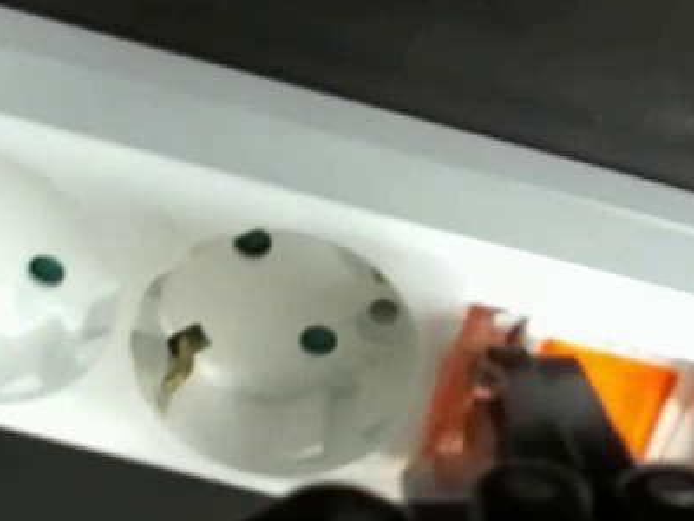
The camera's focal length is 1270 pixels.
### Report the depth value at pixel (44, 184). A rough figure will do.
7 in

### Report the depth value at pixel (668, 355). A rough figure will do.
7 in

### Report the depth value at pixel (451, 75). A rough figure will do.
8 in

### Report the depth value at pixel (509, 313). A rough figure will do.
7 in

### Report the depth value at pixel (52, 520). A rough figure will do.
9 in

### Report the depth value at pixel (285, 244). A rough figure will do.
7 in

